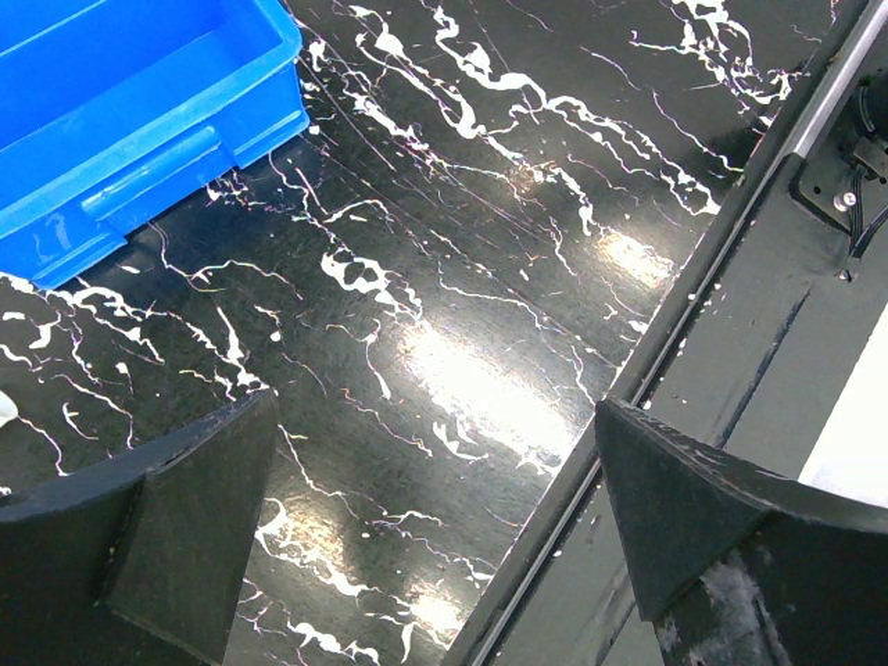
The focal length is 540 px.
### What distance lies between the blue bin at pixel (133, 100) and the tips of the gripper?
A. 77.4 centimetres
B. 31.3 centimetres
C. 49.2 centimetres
B

